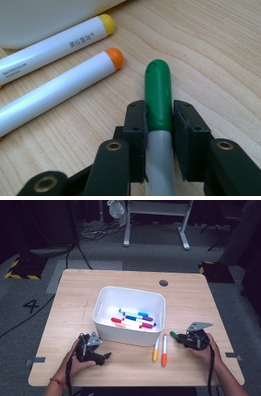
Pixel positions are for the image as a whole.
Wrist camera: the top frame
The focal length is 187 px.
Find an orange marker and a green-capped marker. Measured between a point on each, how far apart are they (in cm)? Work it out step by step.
Orange marker: pixel (48, 97), depth ≈ 10.7 cm
Green-capped marker: pixel (158, 91), depth ≈ 9.3 cm
Offset in the image plane ≈ 6.3 cm
Depth offset = 10.7 - 9.3 = 1.4 cm
Straight-line distance = √(offset in the image plane² + depth offset²) = √(6.3² + 1.4²) = 6.5 cm
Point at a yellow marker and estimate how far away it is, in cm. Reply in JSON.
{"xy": [39, 46], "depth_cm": 12.2}
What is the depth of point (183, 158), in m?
0.07
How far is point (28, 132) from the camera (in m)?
0.11
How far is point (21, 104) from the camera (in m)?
0.10
